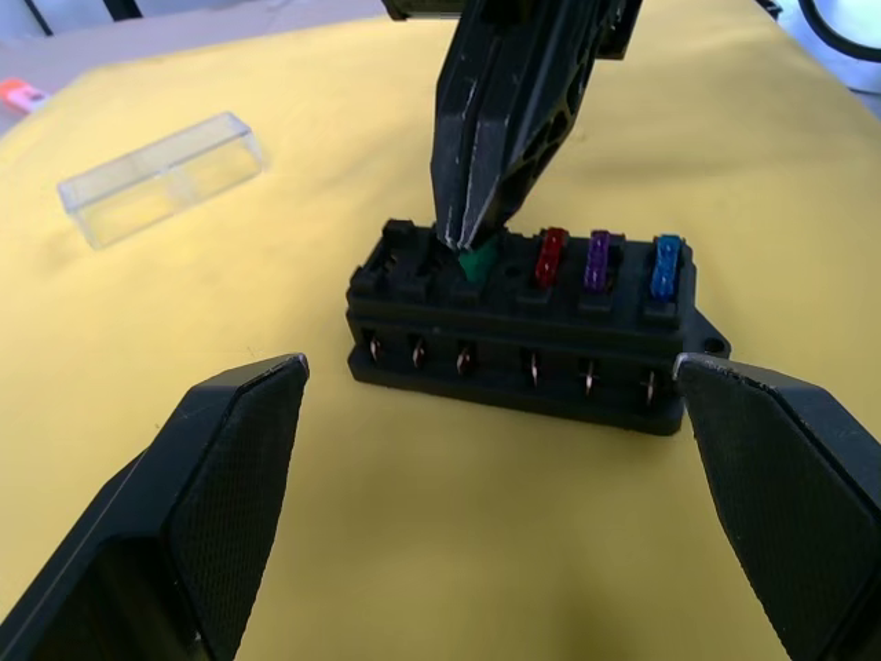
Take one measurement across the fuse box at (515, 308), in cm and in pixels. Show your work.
Actual size ≈ 10.5 cm
Edges: (351, 279), (729, 346)
Size in pixels = √((729 − 351)² + (346 − 279)²) = 384 px
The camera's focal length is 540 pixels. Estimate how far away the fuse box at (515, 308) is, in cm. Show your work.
Depth = focal length × actual size / size in pixels = 540 × 10.5 / 384 = 14.8 cm
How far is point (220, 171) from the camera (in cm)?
28.6
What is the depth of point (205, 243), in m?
0.244
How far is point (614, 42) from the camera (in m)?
0.157
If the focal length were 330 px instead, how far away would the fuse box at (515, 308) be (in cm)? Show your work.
Depth = focal length × actual size / size in pixels = 330 × 10.5 / 384 = 9.0 cm
